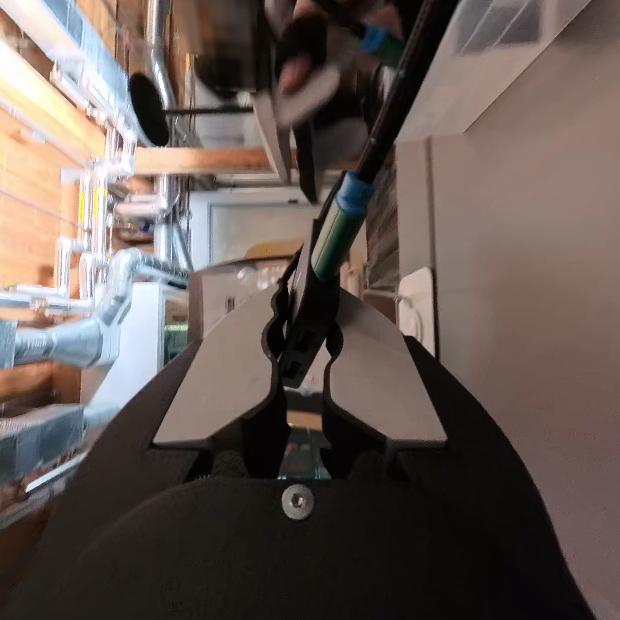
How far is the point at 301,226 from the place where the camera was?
14.027 feet

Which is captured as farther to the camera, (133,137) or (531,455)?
(133,137)

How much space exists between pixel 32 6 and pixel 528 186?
3.134m

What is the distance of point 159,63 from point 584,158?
4826 mm

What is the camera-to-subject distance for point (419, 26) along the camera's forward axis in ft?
0.211

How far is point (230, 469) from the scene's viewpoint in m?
0.057

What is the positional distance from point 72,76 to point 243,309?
345.3cm

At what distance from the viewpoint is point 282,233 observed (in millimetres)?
4266

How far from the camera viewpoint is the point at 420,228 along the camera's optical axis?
52.2 centimetres

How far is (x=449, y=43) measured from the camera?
0.224 meters

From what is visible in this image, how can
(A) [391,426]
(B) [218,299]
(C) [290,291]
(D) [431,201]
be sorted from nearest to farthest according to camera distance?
(A) [391,426] → (C) [290,291] → (D) [431,201] → (B) [218,299]

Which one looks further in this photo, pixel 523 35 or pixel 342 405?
pixel 523 35

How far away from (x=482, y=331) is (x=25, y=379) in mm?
3550

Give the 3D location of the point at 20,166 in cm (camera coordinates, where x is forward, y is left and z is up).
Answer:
(244.3, 258.2, 127.3)

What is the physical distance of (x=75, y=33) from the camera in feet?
6.697

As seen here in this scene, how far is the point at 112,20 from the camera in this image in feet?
10.208

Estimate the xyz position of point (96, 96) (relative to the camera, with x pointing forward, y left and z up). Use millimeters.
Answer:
(2274, 1768, 1768)
